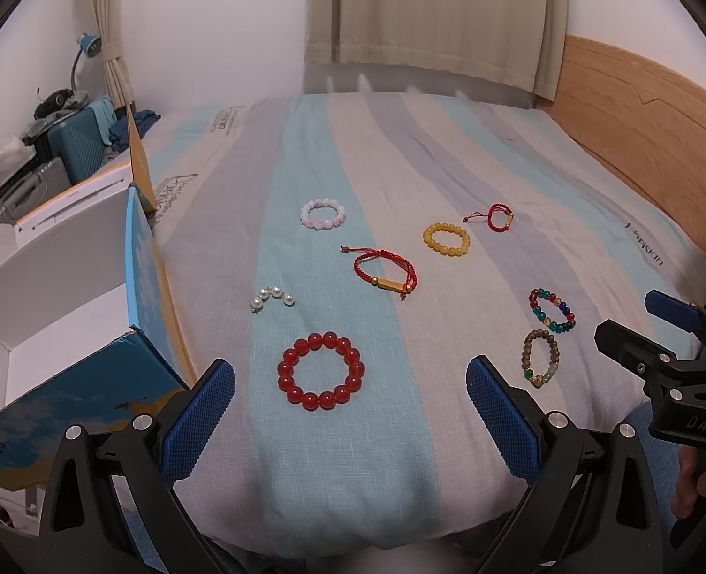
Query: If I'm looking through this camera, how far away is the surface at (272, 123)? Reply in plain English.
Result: The camera is separated from the surface at (272, 123) by 0.800 m.
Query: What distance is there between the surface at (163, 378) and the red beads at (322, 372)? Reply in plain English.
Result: Going straight from the surface at (163, 378) to the red beads at (322, 372) covers 0.131 m.
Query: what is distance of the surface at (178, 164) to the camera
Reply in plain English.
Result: Measured from the camera, the surface at (178, 164) is 0.601 m away.
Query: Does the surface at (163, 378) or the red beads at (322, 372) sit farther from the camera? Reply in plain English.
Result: Between the surface at (163, 378) and the red beads at (322, 372), the one lying at greater depth is the red beads at (322, 372).
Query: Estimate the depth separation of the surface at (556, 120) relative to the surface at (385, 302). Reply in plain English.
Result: The depth of the surface at (556, 120) exceeds that of the surface at (385, 302) by 0.714 m.
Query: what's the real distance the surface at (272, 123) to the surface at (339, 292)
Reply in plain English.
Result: The Euclidean distance from the surface at (272, 123) to the surface at (339, 292) measures 0.773 m.
